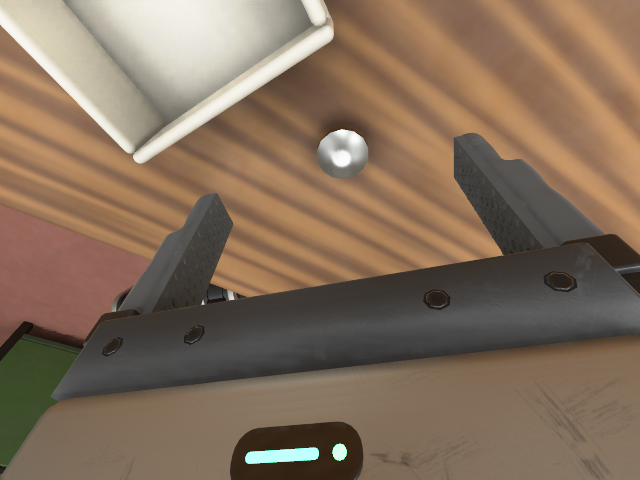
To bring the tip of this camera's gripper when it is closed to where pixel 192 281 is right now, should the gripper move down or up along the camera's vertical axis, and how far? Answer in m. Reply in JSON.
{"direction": "down", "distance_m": 0.042}

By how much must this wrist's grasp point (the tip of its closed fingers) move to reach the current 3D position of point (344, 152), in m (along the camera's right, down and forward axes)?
(0.008, -0.022, 0.025)

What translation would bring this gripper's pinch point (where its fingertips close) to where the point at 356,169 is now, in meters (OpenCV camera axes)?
(0.016, -0.015, 0.034)

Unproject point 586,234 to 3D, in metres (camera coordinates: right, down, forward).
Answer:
(0.065, -0.001, 0.076)

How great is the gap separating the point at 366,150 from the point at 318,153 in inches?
1.07

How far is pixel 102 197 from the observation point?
21.9 cm

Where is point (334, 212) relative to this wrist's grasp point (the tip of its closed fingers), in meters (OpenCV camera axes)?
(0.005, 0.007, 0.072)

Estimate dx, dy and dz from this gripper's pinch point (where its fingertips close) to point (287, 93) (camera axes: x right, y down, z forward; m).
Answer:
(-0.024, -0.054, 0.023)

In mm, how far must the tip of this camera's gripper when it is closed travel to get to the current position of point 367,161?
58

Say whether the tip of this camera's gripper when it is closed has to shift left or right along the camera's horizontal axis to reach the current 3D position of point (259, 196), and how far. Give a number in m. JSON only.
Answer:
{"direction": "left", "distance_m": 0.047}

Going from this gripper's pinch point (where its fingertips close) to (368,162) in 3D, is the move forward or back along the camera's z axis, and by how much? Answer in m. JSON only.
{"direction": "forward", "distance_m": 0.048}

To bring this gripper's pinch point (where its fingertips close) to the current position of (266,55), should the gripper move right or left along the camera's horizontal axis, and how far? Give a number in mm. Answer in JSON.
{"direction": "left", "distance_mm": 33}

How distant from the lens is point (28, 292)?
1.518 metres

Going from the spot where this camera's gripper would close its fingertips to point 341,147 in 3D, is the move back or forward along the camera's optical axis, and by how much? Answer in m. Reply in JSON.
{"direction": "forward", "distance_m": 0.023}

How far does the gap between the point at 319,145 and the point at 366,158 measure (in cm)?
2.8

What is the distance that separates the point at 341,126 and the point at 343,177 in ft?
0.096

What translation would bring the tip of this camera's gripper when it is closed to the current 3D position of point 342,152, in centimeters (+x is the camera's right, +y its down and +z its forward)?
(0.7, -2.2, 2.5)

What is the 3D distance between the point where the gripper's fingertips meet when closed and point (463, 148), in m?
0.058

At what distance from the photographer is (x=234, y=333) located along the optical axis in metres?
0.065

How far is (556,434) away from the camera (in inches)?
1.51
